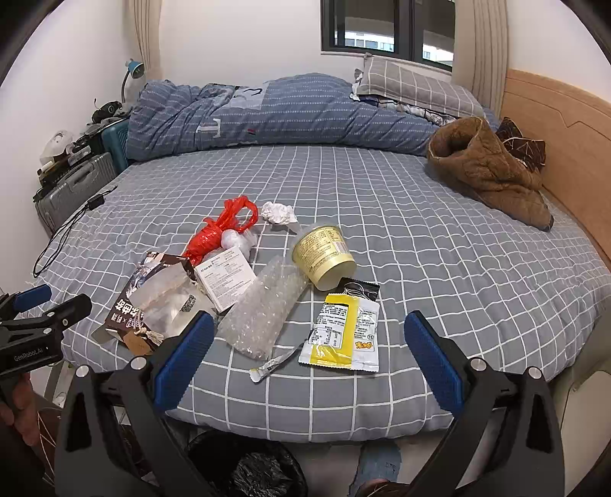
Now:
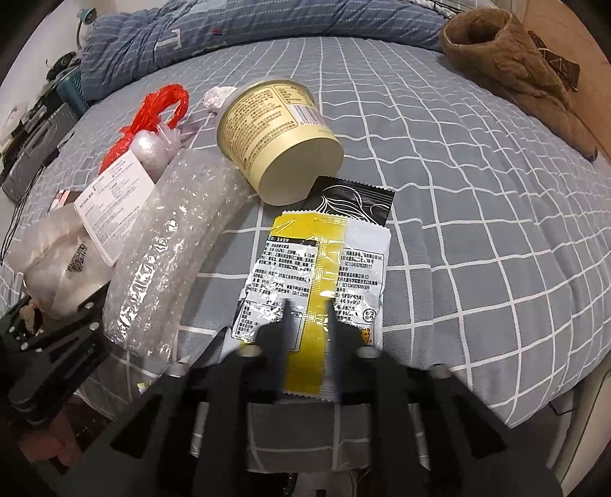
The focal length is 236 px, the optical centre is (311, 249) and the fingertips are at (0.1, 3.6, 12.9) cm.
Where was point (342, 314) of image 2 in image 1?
[358, 335]
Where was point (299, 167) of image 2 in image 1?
[336, 273]
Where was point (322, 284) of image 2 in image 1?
[347, 324]
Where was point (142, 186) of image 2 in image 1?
[246, 270]
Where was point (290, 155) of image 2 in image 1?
[333, 268]
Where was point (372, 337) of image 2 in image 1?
[370, 347]
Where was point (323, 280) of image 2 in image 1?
[348, 322]
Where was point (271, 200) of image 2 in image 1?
[321, 288]
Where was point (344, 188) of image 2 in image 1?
[355, 284]
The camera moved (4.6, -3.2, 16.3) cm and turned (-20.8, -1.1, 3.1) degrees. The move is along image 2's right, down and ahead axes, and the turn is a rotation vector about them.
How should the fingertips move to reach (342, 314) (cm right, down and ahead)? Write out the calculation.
Same point in image 1: (358, 335)
Lens distortion: too large to triangulate
Depth by eye ≈ 11.5 cm
Right of the camera ≈ 1.6 cm
Down from the camera ≈ 3.3 cm
Offset = (right, down, depth) − fingertips = (1.6, 3.3, 11.5) − (0.1, 3.6, 12.9) = (1.5, -0.3, -1.4) cm
Between the fingers? yes
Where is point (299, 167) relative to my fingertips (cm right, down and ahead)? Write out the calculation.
Same point in image 1: (336, 273)
Lens distortion: small
With the camera's turn undone = (336, 273) rotated by (20.8, 1.1, -3.1) degrees = (340, 184)
Disparity in x = 340 − 299 = 41 px
Pixels from centre = 340 − 311 = 29 px
Depth = (focal length × move right − pixels from centre × move ahead) ÷ disparity = (236 × 4.6 − 29 × 16.3) ÷ 41 = (1085.6 − 472.7) ÷ 41 = 612.9 ÷ 41 = 14.9 cm
Right of the camera ≈ -0.8 cm
Down from the camera ≈ -5.4 cm
Offset = (right, down, depth) − fingertips = (-0.8, -5.4, 14.9) − (0.1, 3.6, 12.9) = (-0.9, -9.0, 2.0) cm
Between the fingers? no
